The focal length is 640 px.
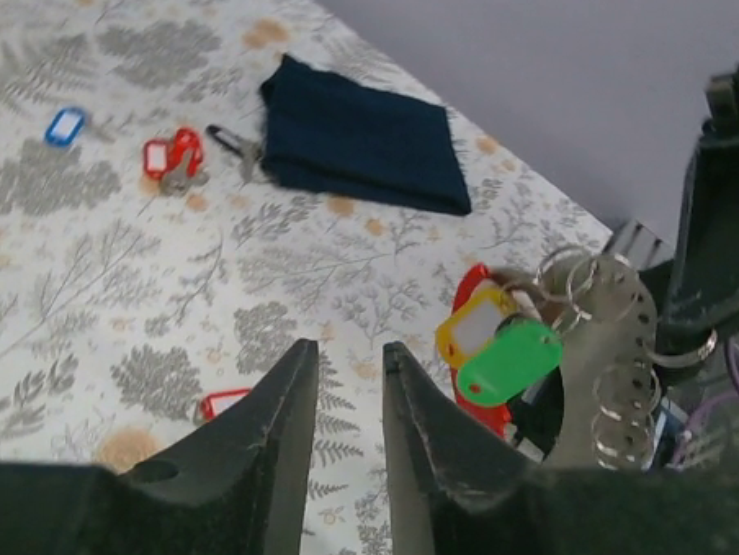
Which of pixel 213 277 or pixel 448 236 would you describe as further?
pixel 448 236

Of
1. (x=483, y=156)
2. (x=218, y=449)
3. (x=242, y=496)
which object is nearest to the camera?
(x=242, y=496)

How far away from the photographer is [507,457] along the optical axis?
0.082m

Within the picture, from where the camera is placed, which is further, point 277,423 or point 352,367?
point 352,367

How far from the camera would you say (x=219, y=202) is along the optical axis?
0.572 metres

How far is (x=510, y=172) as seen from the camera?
31.06 inches

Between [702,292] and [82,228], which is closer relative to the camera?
[702,292]

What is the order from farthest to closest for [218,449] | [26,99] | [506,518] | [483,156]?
[483,156]
[26,99]
[218,449]
[506,518]

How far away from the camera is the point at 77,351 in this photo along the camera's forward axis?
1.432 ft

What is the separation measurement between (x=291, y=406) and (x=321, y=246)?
490 millimetres

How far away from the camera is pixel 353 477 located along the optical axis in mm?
460

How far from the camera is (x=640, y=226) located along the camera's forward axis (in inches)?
32.57

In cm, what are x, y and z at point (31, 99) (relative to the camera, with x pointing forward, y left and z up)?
(55.9, 30.3, 16.0)

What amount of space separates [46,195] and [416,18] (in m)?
0.552

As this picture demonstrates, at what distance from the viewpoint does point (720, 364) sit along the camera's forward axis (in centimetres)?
71.4

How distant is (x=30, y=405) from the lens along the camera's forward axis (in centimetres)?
40.2

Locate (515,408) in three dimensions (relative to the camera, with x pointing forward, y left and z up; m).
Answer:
(0.564, -0.129, -0.116)

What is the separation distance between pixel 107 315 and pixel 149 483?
42.9 cm

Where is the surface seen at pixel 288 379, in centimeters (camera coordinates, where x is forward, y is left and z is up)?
(11.6, 1.5, -1.9)

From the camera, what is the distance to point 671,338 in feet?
0.717

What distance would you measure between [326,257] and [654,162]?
45.8 cm

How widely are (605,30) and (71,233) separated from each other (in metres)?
0.621

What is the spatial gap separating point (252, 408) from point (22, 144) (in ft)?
1.713
